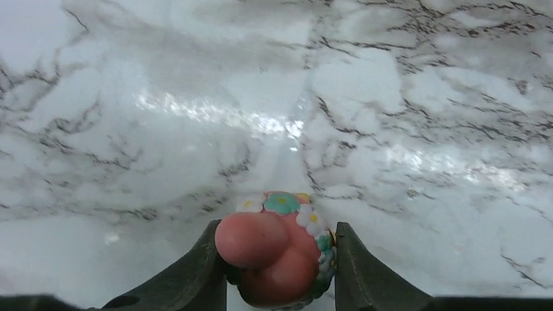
**Am I, at my fingertips, closer than 8 cm to the small pink toy?**
yes

